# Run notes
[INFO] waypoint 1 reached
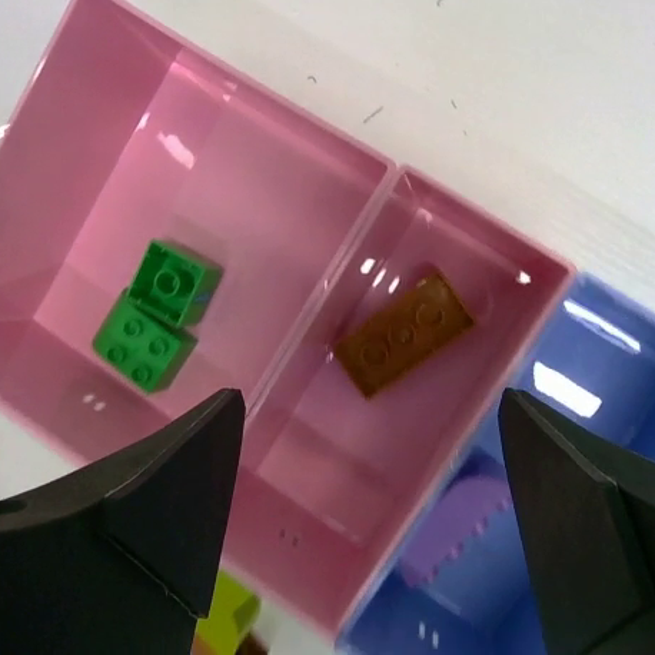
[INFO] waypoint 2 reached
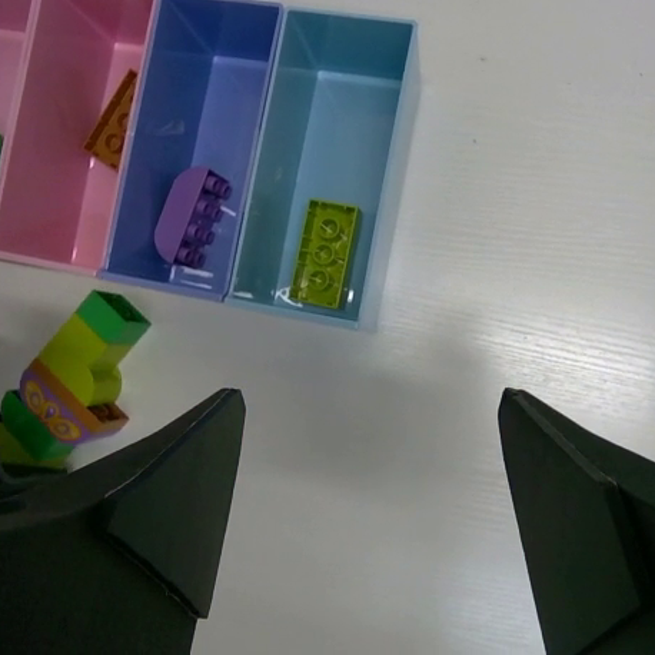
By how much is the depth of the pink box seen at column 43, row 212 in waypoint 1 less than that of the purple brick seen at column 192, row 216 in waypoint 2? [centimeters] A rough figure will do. 8 cm
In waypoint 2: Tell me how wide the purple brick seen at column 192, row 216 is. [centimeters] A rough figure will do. 4 cm
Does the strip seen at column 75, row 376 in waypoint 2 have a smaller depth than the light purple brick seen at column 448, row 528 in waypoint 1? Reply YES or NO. NO
